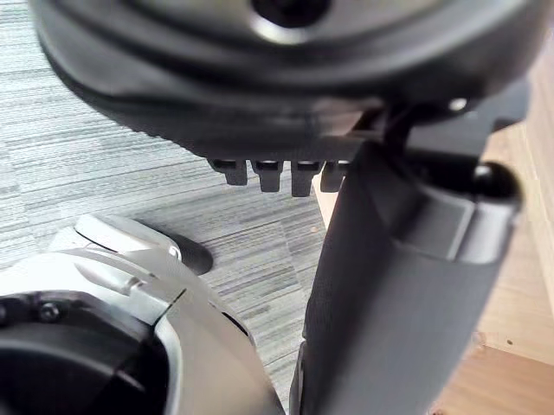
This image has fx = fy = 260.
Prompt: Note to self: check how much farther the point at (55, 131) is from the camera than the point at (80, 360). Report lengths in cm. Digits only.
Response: 42.3

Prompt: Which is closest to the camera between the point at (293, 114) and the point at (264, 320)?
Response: point at (293, 114)

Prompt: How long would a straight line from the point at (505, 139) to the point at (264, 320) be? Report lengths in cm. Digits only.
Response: 55.6

